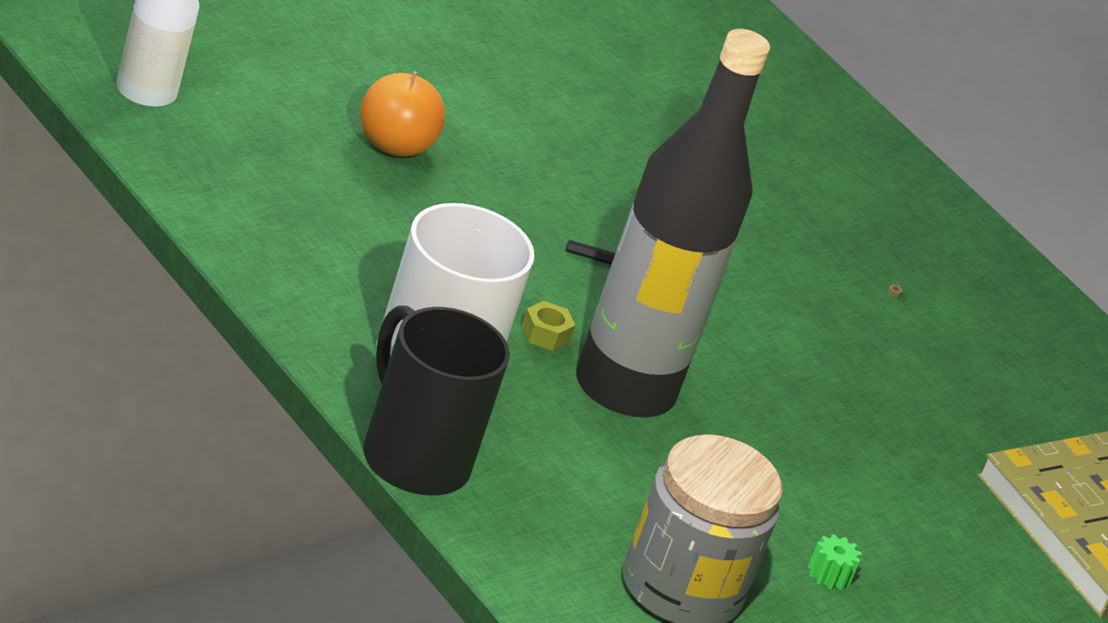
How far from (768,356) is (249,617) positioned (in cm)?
94.9

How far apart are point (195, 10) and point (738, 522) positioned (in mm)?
625

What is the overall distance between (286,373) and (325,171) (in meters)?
0.250

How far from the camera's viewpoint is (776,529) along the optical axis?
8.429 feet

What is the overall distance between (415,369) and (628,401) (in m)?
0.229

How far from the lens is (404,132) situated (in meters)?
2.770

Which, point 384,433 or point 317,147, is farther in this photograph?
point 317,147

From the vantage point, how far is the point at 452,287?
252.7 cm

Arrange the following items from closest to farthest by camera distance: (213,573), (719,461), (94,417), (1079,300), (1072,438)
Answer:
(719,461) < (1072,438) < (1079,300) < (94,417) < (213,573)

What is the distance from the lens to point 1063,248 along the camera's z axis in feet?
14.510

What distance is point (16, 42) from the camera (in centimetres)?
279.1

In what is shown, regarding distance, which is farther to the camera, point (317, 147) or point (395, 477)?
point (317, 147)

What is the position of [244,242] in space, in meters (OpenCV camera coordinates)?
(-0.224, -0.050, 2.668)

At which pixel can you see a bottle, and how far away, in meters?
[675,247], 2.539 meters

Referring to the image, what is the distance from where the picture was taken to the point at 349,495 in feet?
11.876

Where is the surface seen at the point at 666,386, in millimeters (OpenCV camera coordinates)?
(79, 53, 2618)

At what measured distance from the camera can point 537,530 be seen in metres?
2.498

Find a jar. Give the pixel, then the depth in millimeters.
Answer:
(703, 530), 2405 millimeters

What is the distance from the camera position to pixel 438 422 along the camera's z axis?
2.458m
